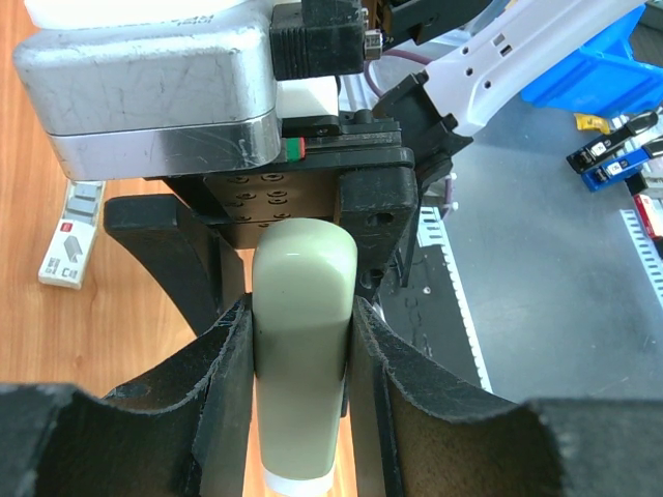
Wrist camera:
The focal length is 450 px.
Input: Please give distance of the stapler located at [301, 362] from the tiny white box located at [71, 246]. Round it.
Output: ~34 centimetres
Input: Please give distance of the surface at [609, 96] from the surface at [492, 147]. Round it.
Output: ~24 centimetres
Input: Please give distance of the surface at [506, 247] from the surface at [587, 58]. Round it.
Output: ~29 centimetres
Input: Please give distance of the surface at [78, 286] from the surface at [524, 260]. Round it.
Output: ~50 centimetres
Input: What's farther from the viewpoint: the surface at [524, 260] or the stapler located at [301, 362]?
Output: the surface at [524, 260]
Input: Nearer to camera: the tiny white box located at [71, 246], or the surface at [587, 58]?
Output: the tiny white box located at [71, 246]
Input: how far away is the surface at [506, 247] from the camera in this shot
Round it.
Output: ~57 centimetres
